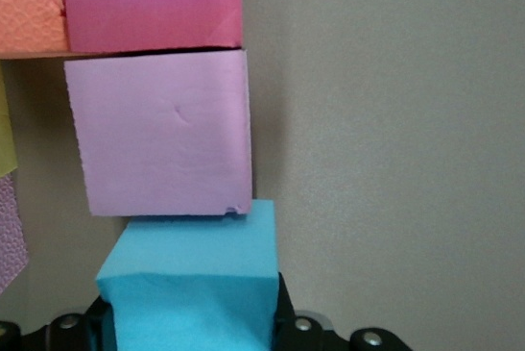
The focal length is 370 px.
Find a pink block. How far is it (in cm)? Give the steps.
Location: (163, 120)
Edge pixels: (78, 141), (249, 131)
Size in the image = sqrt((249 - 78)^2 + (141 - 131)^2) = 171 px
True size ≈ 6.2 cm
Distance = focal length * true size / size in the image = 370 * 6.2 / 171 = 13.4 cm
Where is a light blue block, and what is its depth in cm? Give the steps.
Location: (188, 282)
Edge pixels: (111, 303), (278, 291)
Size in the image = sqrt((278 - 111)^2 + (303 - 291)^2) = 167 px
True size ≈ 5.8 cm
Distance = focal length * true size / size in the image = 370 * 5.8 / 167 = 12.9 cm
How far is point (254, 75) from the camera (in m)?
0.184
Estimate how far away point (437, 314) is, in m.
0.214
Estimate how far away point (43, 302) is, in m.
0.227
